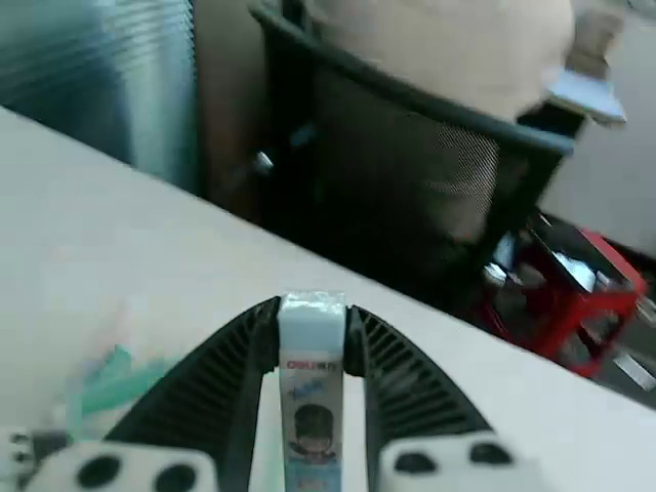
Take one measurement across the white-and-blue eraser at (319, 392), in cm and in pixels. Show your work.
True span ≈ 1.9 cm
Edge pixels: (280, 392), (342, 392)
Span in pixels = 342 - 280 = 62 px
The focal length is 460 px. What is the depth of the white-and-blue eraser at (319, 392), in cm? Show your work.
Distance = focal length * true span / span in pixels = 460 * 1.9 / 62 = 14.1 cm
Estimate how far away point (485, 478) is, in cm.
7.7
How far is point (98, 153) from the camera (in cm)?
66.6
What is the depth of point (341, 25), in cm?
70.0
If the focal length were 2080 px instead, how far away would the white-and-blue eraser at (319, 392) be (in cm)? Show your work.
Distance = focal length * true span / span in pixels = 2080 * 1.9 / 62 = 63.7 cm
